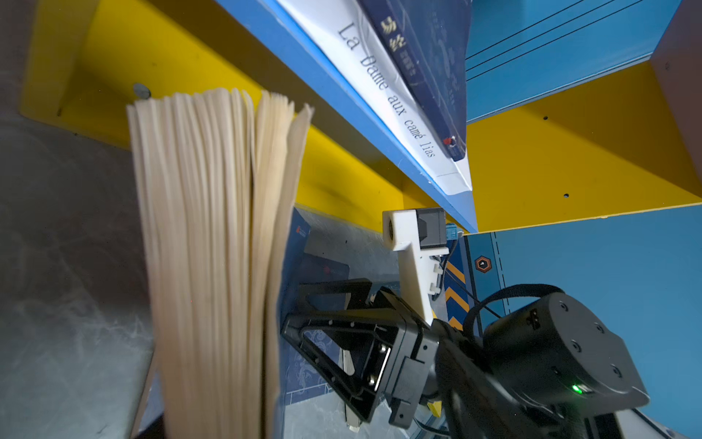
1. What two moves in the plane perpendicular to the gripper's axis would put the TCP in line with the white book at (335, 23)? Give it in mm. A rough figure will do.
left 1, up 106
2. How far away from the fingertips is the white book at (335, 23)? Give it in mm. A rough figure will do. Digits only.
117
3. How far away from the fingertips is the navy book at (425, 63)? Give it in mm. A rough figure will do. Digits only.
125
